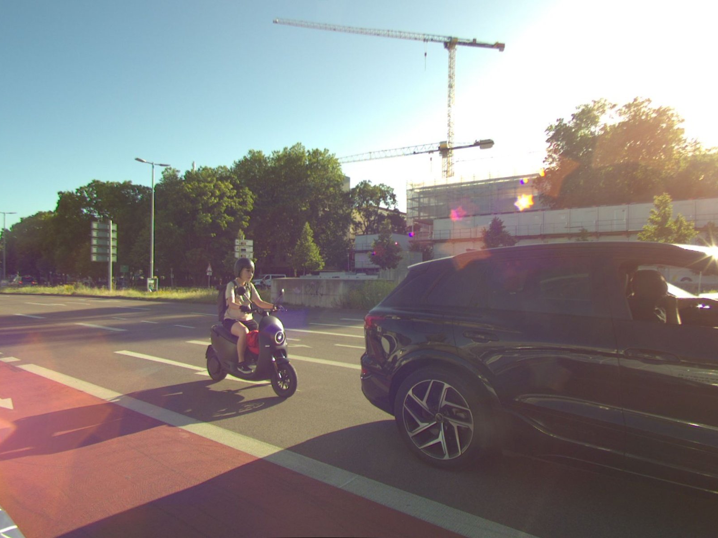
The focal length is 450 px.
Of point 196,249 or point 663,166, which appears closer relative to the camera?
point 663,166

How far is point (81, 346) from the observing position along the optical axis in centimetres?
913

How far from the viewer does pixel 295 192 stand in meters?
77.6

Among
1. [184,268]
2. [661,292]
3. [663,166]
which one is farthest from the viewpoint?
[184,268]

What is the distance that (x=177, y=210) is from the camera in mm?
58715

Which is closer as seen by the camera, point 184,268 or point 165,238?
point 165,238

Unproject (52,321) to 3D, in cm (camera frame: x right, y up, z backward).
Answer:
(-1043, -172, -1447)

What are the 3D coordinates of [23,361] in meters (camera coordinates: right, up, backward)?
(-5.96, -1.60, -7.53)

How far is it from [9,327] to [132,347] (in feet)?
22.1

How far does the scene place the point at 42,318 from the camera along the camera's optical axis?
50.1ft

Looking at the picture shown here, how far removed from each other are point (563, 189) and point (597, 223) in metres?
19.0

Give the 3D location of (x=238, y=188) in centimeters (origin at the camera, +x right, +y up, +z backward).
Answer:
(-1868, 1209, -6812)

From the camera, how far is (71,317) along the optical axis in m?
15.7

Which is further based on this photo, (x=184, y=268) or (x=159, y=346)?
(x=184, y=268)

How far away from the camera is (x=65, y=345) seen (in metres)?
9.46

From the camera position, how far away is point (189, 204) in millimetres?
64204

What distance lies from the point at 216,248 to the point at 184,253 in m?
7.47

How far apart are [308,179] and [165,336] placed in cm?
7011

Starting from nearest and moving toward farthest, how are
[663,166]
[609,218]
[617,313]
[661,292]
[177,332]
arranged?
[617,313], [661,292], [177,332], [609,218], [663,166]

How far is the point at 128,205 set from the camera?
7491cm

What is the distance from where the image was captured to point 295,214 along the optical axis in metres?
73.3

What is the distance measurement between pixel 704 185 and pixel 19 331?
65.6 meters

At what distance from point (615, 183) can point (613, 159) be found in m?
7.95
